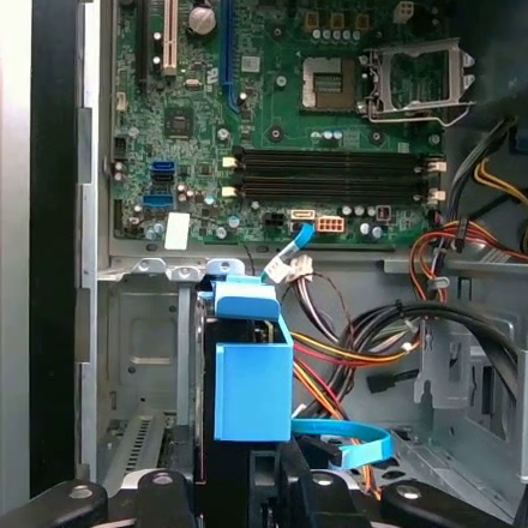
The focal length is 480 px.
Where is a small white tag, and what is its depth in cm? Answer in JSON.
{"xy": [177, 234], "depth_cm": 29.0}
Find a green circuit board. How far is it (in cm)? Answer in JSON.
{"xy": [301, 21], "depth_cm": 34.5}
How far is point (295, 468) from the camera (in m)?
0.119
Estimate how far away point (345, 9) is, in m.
0.344
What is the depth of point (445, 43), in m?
0.330
